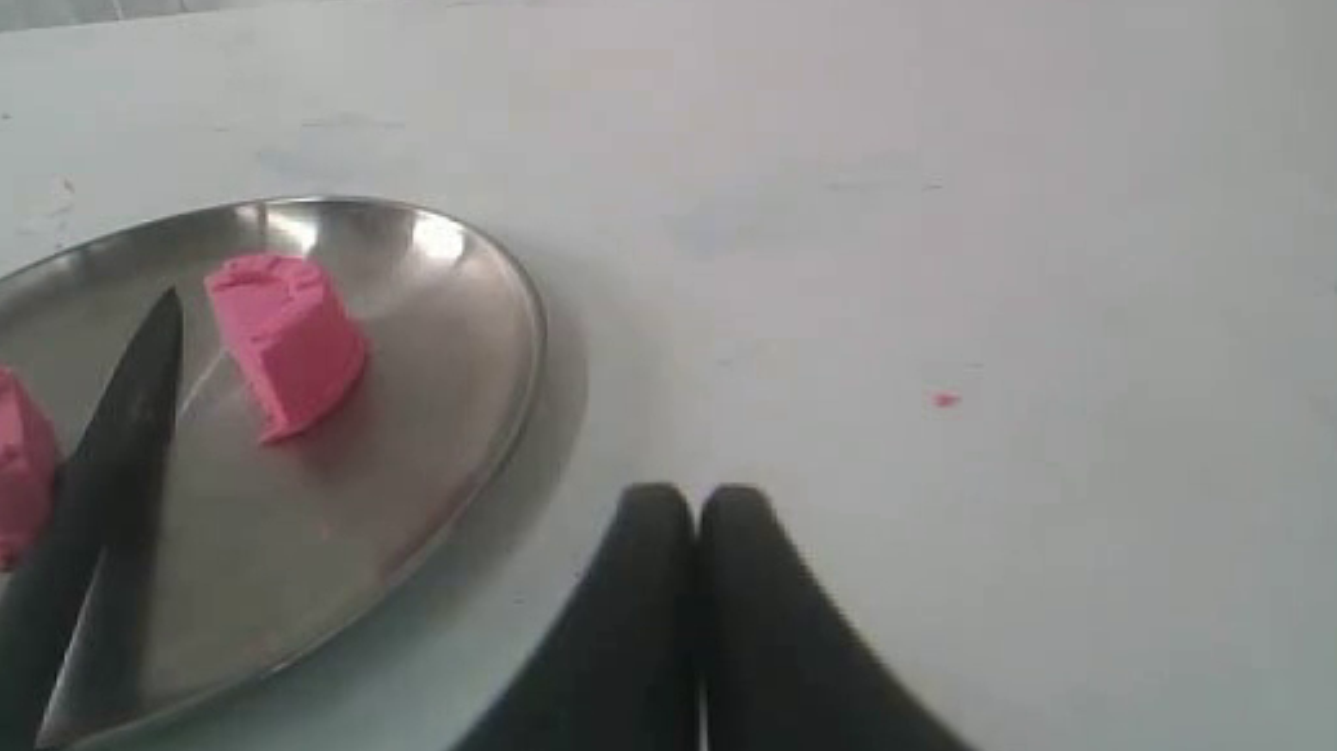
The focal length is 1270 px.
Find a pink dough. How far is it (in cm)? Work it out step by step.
Position in the image: (292, 336)
Endpoints: (260, 253), (323, 417)
Size in pixels = sqrt((323 - 260)**2 + (417 - 253)**2) = 176 px
True size ~ 6.0 cm
Distance from the camera = focal length * true size / size in pixels = 1270 * 6.0 / 176 = 43.3 cm
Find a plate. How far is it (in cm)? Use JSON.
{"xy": [280, 540], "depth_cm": 36.1}
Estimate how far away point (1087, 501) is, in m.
0.337
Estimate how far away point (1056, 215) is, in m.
0.454
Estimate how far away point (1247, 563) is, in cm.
31.4
